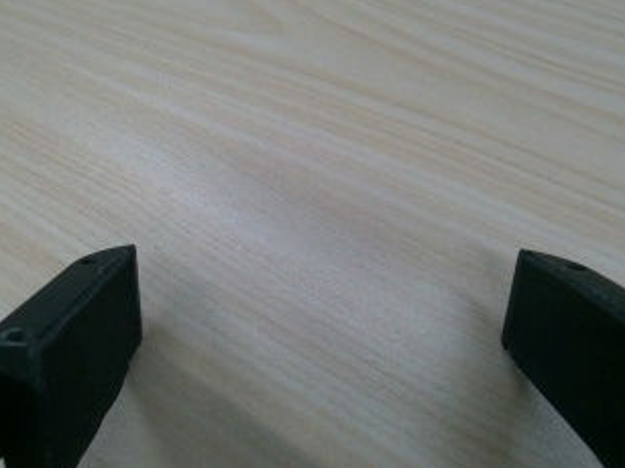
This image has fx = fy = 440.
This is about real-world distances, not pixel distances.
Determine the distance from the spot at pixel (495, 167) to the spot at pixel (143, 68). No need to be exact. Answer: That's roughly 11 cm.
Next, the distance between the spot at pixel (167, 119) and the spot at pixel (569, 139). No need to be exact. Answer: About 12 cm.
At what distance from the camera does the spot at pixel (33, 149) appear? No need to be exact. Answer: Roughly 12 cm from the viewpoint.
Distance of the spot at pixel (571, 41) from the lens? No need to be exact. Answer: It's about 16 cm away.
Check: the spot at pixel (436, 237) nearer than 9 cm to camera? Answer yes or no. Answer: no
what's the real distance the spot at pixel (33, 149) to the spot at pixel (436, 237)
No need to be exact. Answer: approx 12 cm
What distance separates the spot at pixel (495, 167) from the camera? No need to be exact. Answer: 13 cm, roughly.
